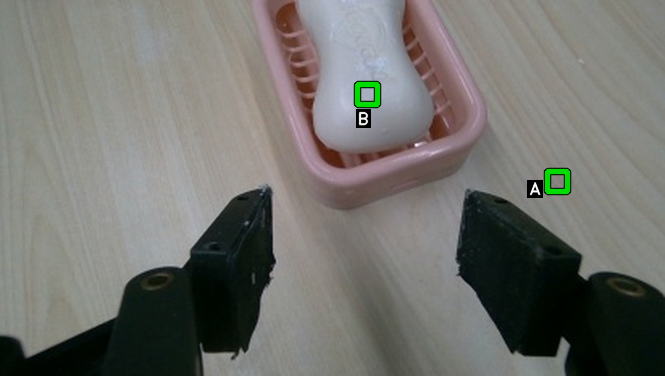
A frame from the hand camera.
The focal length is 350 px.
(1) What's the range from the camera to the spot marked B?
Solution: about 14.1 centimeters
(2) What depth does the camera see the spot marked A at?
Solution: about 17.6 centimeters
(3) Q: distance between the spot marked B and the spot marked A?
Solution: about 11.1 centimeters
